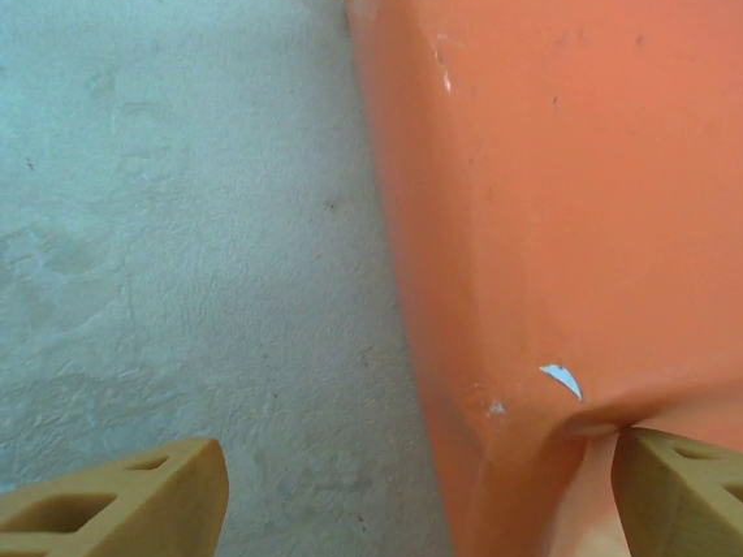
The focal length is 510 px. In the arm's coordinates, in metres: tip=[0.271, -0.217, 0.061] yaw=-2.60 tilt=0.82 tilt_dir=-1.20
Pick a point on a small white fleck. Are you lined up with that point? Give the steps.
Small white fleck: pixel (556, 371)
Spot straight below the gripper: (383, 455)
Error right in the image ~ 0.019 m
Error up in the image ~ 0.013 m
Image right, in the arm's axes = (cos(yaw), sin(yaw)) = (cos(-2.60), sin(-2.60)) = (-0.857, -0.516)
Image up, in the arm's axes = (-sin(yaw), cos(yaw)) = (0.516, -0.857)
Move = error right * image right + error up * image up = 0.019 * (-0.857, -0.516) + 0.013 * (0.516, -0.857) = (-0.010, -0.021) m
New position = tip + move = (0.271, -0.217) + (-0.010, -0.021) = (0.261, -0.238) m
Distance to move = sqrt((-0.010)**2 + (-0.021)**2) = 0.023 m
Lined up (within 0.02 m)? 0.023 >= 0.02, so no
